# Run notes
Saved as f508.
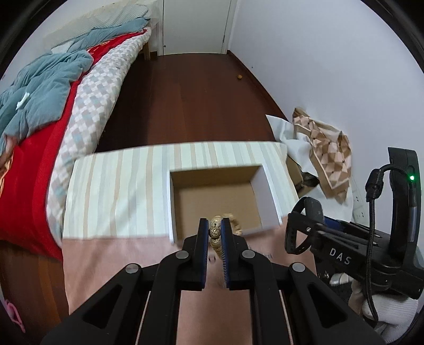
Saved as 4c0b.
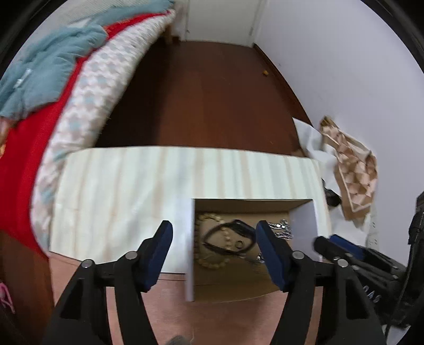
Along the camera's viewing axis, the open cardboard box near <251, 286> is 19.2 centimeters out.
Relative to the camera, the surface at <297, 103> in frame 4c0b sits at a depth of 106.0 centimeters.
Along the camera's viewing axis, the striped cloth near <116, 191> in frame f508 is 31.1 centimeters out.
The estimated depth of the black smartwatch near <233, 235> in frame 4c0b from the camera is 24.2 centimeters.
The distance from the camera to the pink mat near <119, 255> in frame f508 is 25.3 centimeters.
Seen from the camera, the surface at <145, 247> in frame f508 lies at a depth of 27.0 centimeters.
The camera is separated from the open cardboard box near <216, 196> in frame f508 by 33.6 centimeters.
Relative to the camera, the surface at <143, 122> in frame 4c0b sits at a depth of 85.0 centimeters.
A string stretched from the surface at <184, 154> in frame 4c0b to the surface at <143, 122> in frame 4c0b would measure 73.3 centimeters.
